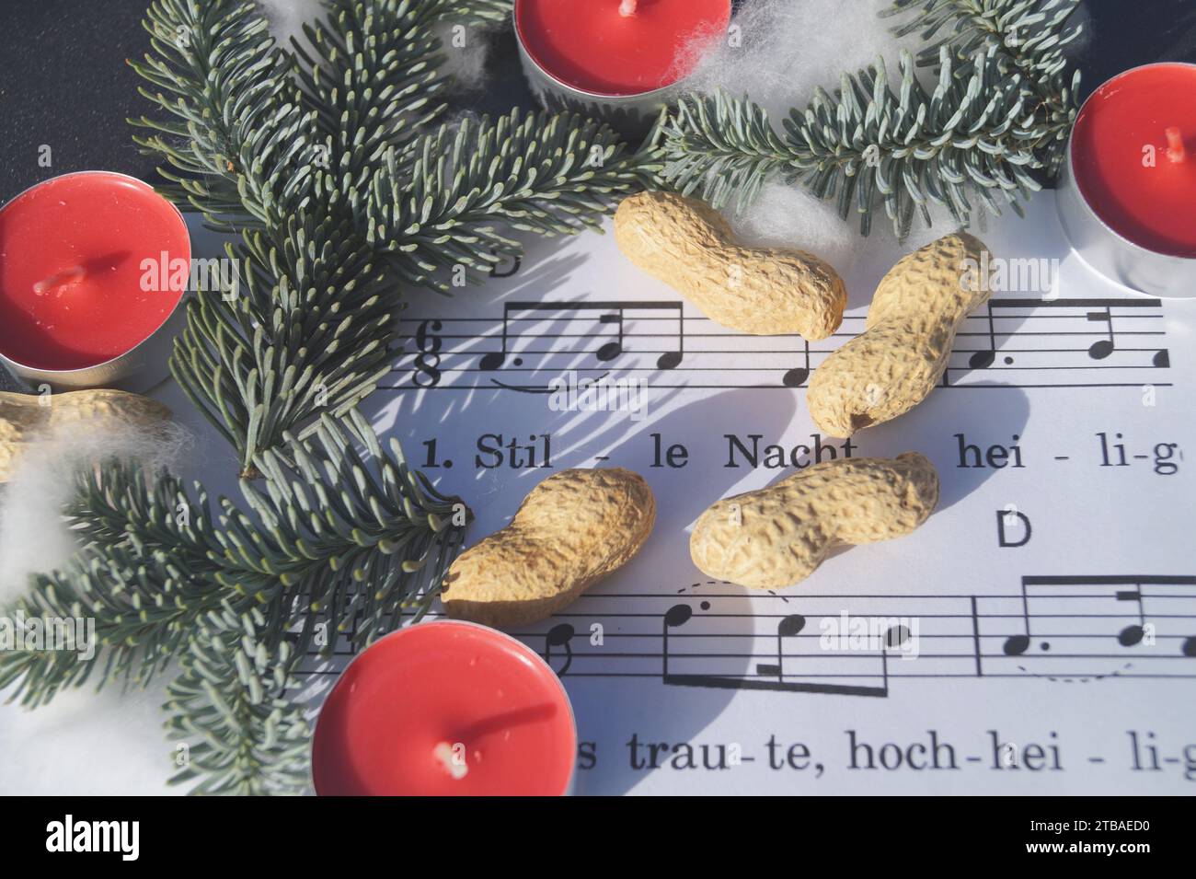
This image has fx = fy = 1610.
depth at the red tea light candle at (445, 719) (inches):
9.3
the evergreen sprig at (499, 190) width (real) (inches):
0.9
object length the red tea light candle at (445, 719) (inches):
1.5
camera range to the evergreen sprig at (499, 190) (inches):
10.3
